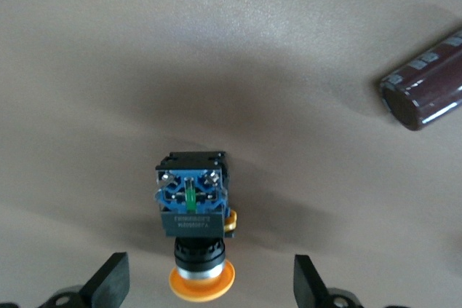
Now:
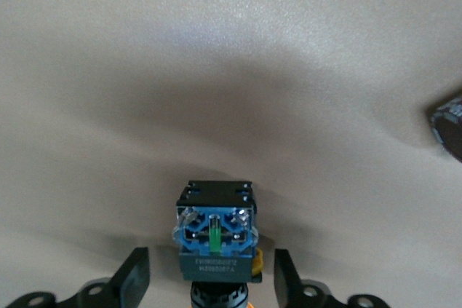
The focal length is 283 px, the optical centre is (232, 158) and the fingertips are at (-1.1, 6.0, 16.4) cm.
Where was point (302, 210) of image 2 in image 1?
[281, 183]
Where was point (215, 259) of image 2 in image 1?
[191, 216]
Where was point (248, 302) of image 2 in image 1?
[225, 258]
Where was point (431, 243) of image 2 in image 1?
[388, 204]
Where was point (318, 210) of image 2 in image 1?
[291, 180]
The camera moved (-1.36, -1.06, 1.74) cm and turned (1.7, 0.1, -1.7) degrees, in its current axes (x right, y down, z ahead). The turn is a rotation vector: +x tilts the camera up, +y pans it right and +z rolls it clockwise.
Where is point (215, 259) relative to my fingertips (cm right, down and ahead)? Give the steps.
Match in image 1: (191, 216)
Lens distortion: small
Without the rotation = (191, 216) rotated by (-1.7, -0.1, 1.7) degrees = (188, 224)
Parallax in y = 224 - 259 = -35 px
Pixels from centre = 224 - 158 = 66 px
Depth = (focal length * move down - pixels from centre * move ahead) / parallax = (283 * (-1.06) - 66 * 1.74) / (-35) = (-299.98 - 114.84) / (-35) = -414.82 / (-35) = 11.9 cm
Right of the camera = (x - centre x) * depth / focal length = (215 - 232) * 11.9 / 283 = -0.7 cm
Down from the camera = (y - centre y) * depth / focal length = (259 - 158) * 11.9 / 283 = 4.2 cm
From the fingertips = (right, down, depth) - fingertips = (-0.7, 4.2, 11.9) - (-1.1, 6.0, 16.4) = (0.4, -1.8, -4.5) cm
Between the fingers? no
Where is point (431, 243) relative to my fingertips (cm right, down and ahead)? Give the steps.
Match in image 1: (388, 204)
Lens distortion: small
Without the rotation = (388, 204) rotated by (-1.7, -0.1, 1.7) degrees = (387, 217)
Parallax in x = 387 - 431 = -44 px
Pixels from centre = 387 - 232 = 155 px
Depth = (focal length * move right - pixels from centre * move ahead) / parallax = (283 * (-1.36) - 155 * 1.74) / (-44) = (-384.88 - 269.7) / (-44) = -654.58 / (-44) = 14.9 cm
Right of the camera = (x - centre x) * depth / focal length = (431 - 232) * 14.9 / 283 = 10.5 cm
Down from the camera = (y - centre y) * depth / focal length = (243 - 158) * 14.9 / 283 = 4.5 cm
From the fingertips = (right, down, depth) - fingertips = (10.5, 4.5, 14.9) - (-1.1, 6.0, 16.4) = (11.6, -1.5, -1.5) cm
Between the fingers? no
